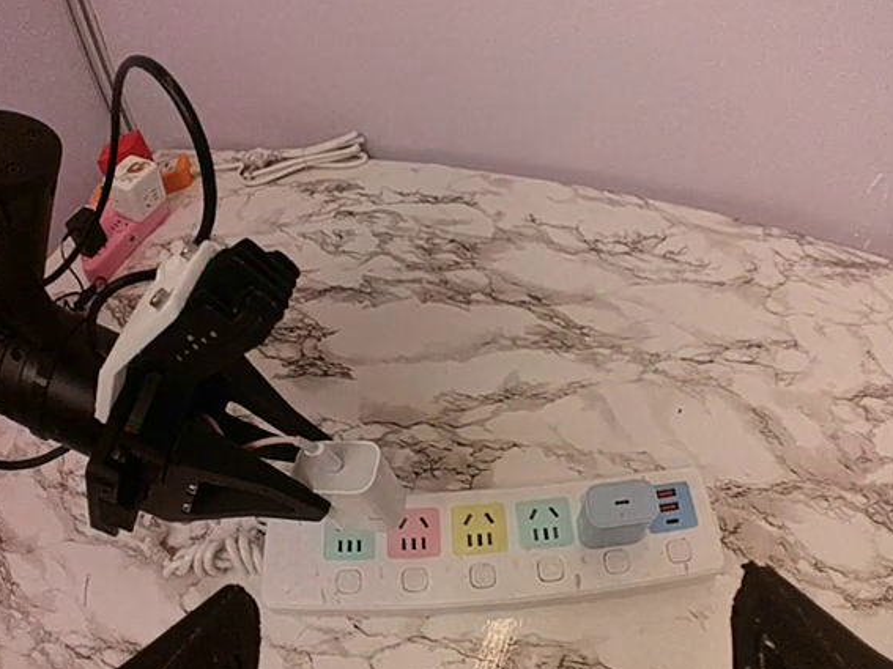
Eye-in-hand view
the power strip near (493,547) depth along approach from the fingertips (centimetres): 17.5
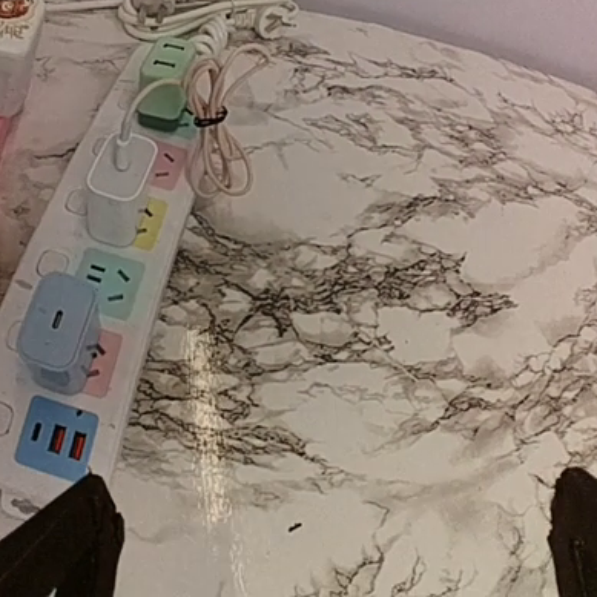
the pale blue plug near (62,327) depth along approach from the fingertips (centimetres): 9.6
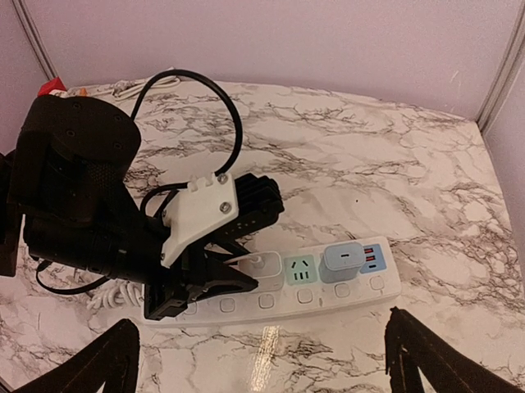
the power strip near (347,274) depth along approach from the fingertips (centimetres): 15.0
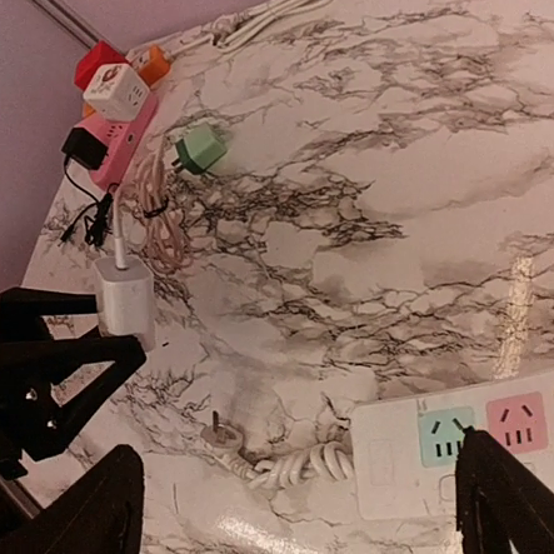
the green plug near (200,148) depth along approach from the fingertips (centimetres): 37.5
